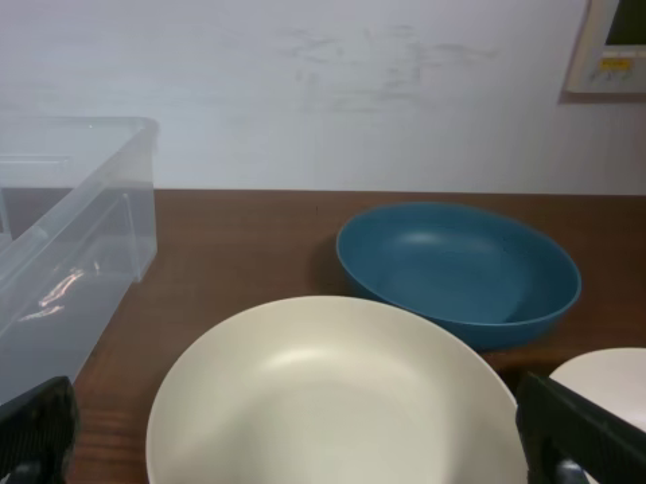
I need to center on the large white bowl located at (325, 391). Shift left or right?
right

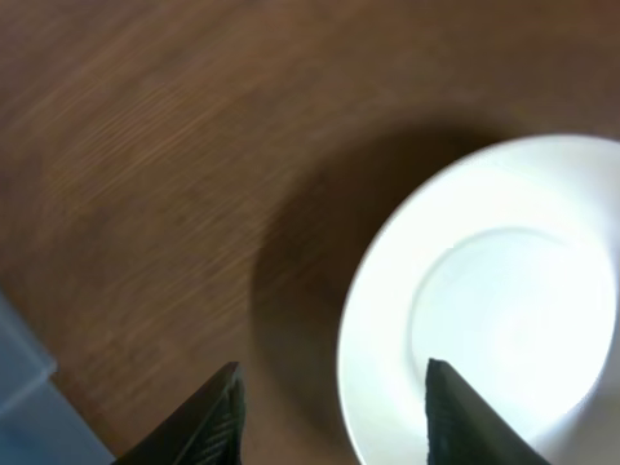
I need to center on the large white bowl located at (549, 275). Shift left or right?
right

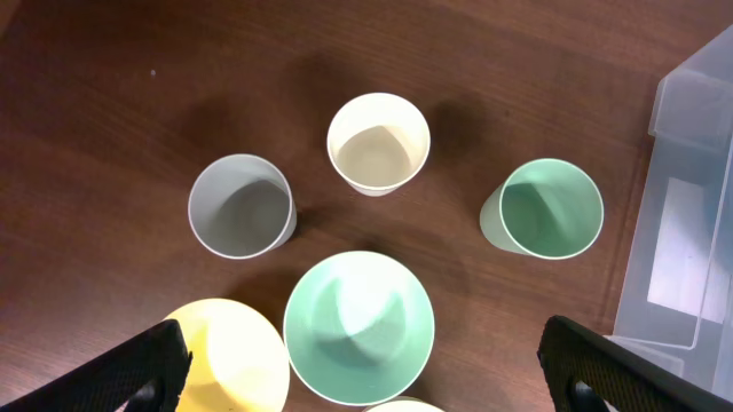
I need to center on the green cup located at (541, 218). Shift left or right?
right

